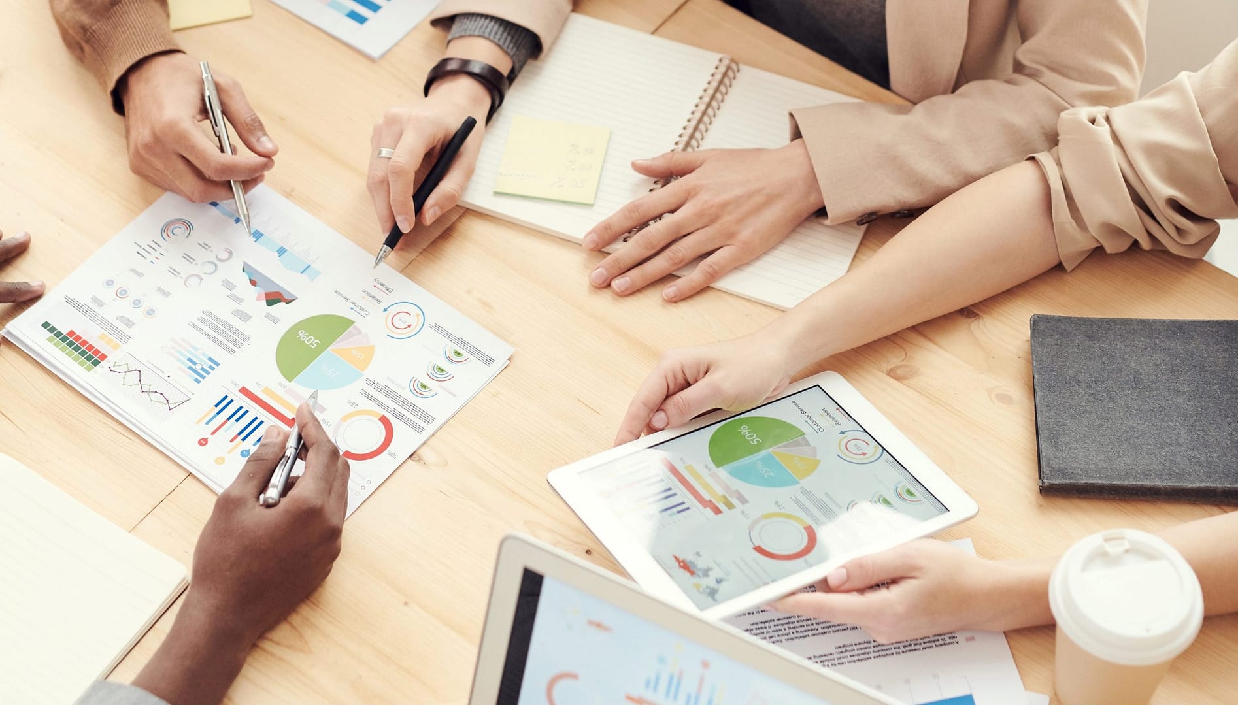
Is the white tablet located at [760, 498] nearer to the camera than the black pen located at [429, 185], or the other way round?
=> The white tablet, I think.
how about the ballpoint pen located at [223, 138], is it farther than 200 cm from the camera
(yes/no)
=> No.
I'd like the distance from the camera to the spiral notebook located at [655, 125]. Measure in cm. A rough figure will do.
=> I'd say 94 cm.
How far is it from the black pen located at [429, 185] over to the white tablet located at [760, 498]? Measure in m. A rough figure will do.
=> My estimate is 0.32 m.
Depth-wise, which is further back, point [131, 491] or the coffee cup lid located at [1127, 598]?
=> Point [131, 491] lies farther out.
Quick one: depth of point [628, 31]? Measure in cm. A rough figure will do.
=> Roughly 100 cm.
